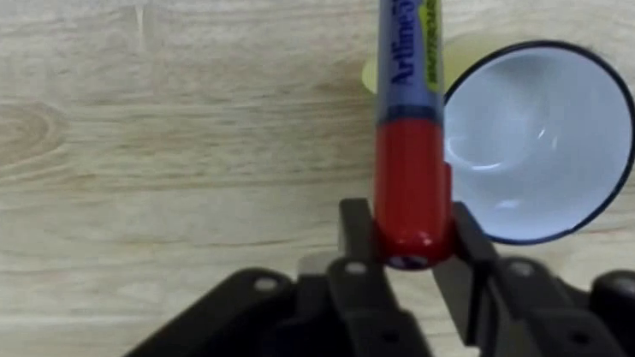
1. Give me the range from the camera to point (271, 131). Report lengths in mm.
374 millimeters
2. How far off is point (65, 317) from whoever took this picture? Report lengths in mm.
413 millimeters
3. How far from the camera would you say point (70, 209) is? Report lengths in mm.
387 millimeters
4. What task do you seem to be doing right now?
I seem to be moving a marker held in my gripper, perhaps to put it in the cup.
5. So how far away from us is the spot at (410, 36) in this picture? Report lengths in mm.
172 millimeters
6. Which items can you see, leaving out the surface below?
Red-ended marker, white cup, pale yellow item, black gripper
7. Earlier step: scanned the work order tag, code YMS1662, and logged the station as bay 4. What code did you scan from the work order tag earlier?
YMS1662
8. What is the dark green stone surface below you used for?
The surface below me isn't dark green stone; it is light with a wood grain.
